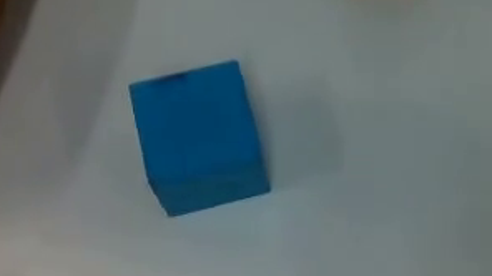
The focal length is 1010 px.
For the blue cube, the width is 5.0 centimeters.
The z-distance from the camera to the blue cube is 44.3 centimeters.
